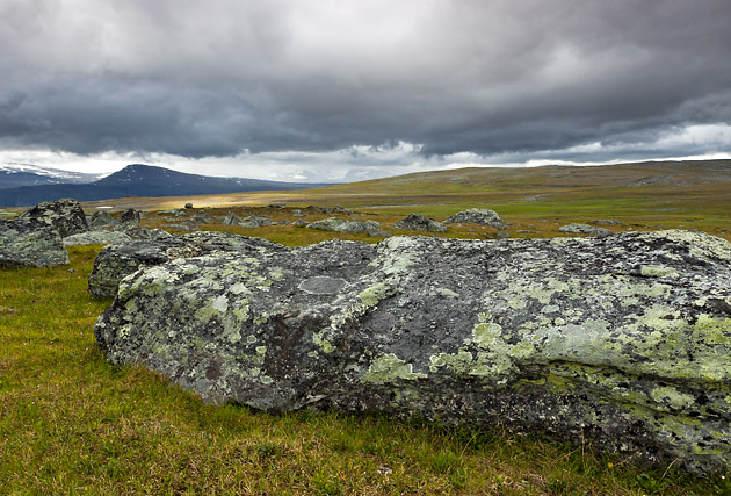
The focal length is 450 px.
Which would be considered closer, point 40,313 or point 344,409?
point 344,409

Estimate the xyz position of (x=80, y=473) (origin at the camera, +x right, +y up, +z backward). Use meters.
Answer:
(-4.34, -3.44, -6.52)

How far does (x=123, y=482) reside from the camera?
636 centimetres

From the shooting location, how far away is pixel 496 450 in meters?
7.40

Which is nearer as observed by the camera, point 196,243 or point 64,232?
point 196,243

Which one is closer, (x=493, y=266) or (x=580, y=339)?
(x=580, y=339)

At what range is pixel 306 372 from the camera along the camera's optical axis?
871 centimetres

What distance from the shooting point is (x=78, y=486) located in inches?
243

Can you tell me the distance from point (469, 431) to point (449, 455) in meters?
0.80

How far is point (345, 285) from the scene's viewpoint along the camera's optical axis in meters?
10.4

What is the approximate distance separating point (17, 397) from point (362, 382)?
690 cm

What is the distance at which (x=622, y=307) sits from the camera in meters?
8.06

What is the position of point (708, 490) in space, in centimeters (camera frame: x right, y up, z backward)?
(491, -351, -666)

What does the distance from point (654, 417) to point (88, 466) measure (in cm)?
884

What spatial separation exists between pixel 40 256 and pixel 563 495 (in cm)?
2593

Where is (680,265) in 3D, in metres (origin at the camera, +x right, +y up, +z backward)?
(5.85, -0.36, -8.73)

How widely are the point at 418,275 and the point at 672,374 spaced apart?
4780 mm

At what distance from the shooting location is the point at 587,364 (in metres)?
7.50

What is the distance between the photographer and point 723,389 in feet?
23.0

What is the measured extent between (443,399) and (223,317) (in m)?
5.12

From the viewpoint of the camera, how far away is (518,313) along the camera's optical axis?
849 cm

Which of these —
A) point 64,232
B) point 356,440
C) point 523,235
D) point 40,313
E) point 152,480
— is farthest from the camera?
point 523,235

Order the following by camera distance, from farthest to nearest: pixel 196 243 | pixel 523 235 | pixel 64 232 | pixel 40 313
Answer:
pixel 523 235
pixel 64 232
pixel 196 243
pixel 40 313
